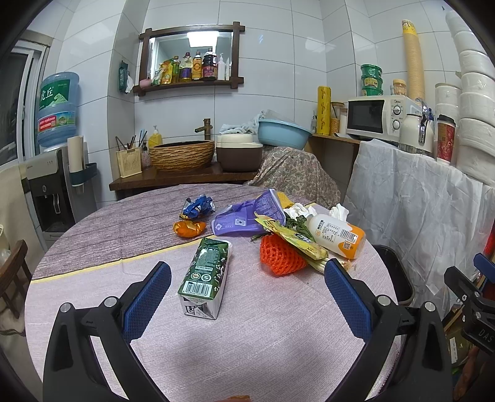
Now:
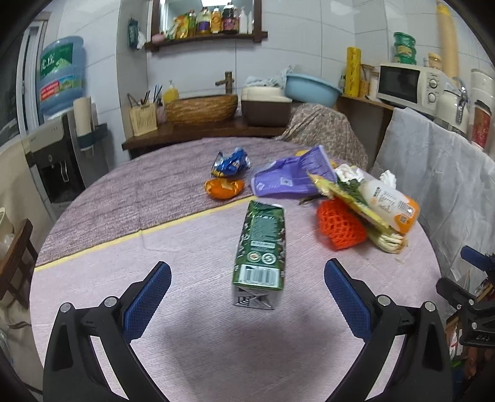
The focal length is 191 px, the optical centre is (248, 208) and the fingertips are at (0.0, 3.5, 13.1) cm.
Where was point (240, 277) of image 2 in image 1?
[183, 289]
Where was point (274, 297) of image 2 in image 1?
[216, 310]
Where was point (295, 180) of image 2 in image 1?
[249, 220]
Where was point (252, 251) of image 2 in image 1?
[195, 272]
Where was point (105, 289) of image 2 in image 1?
[91, 300]
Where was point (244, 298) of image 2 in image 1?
[190, 307]
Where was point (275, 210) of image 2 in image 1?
[220, 244]
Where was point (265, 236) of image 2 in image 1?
[207, 262]
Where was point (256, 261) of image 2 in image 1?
[196, 279]
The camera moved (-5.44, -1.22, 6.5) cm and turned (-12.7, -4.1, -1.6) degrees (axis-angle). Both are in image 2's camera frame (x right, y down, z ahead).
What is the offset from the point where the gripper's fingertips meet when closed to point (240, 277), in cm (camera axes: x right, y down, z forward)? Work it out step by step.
Same point in image 1: (183, 289)
Lens distortion: too large to triangulate
Depth by eye ≈ 15.1 cm
Right of the camera ≈ -0.6 cm
Down from the camera ≈ 5.8 cm
From the fingertips = (right, down, depth) - fingertips = (-0.6, 5.8, 15.1) - (0.0, 3.5, 13.1) = (-0.6, 2.3, 2.0) cm
Is that point where the fingertips would close? no
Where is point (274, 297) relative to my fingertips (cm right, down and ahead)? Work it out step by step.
Same point in image 1: (216, 310)
Lens distortion: too large to triangulate
Depth by eye ≈ 15.4 cm
Right of the camera ≈ 2.3 cm
Down from the camera ≈ 7.8 cm
From the fingertips = (right, down, depth) - fingertips = (2.3, 7.8, 15.4) - (0.0, 3.5, 13.1) = (2.3, 4.3, 2.3) cm
Is that point where the fingertips would close? no
